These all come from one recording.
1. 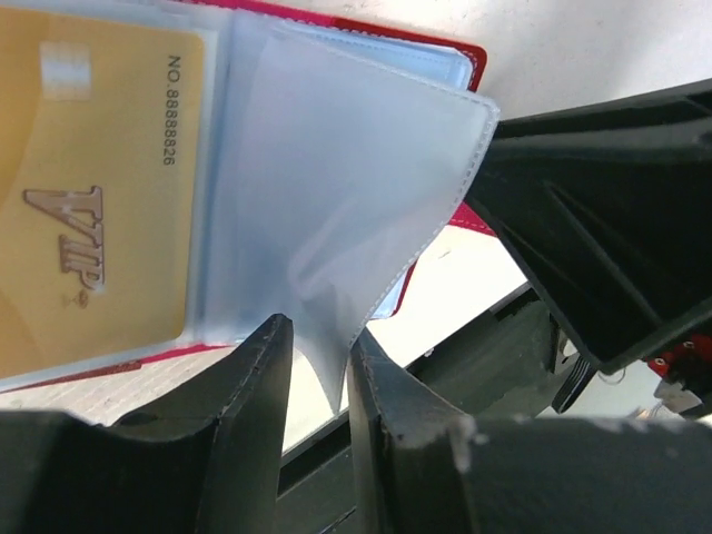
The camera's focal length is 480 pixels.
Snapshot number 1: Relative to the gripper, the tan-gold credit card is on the left.
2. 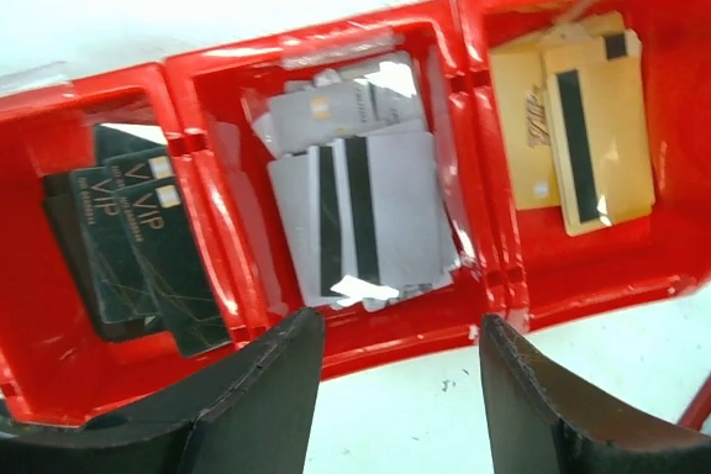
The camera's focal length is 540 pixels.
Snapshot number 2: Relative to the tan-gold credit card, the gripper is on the left.
